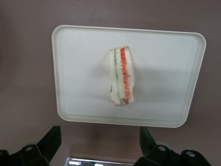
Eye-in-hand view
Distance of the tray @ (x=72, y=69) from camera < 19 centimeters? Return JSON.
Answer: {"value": false}
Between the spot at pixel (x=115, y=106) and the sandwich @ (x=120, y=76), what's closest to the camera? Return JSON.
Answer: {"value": "sandwich @ (x=120, y=76)"}
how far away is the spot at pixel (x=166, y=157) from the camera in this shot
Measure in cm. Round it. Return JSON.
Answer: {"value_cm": 9}
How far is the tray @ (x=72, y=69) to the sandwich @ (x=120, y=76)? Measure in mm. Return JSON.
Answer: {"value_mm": 144}
